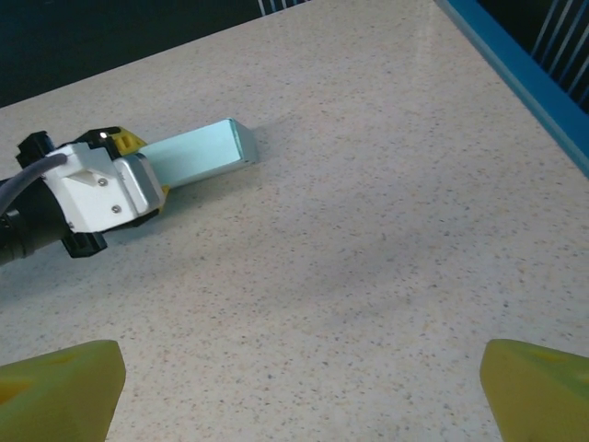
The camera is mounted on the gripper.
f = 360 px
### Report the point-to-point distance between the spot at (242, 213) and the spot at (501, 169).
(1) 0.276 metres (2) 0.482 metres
1

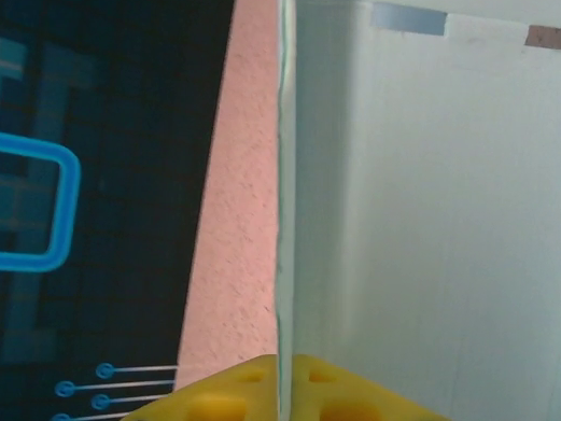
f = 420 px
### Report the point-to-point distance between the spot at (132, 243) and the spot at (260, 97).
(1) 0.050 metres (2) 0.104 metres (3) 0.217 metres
3

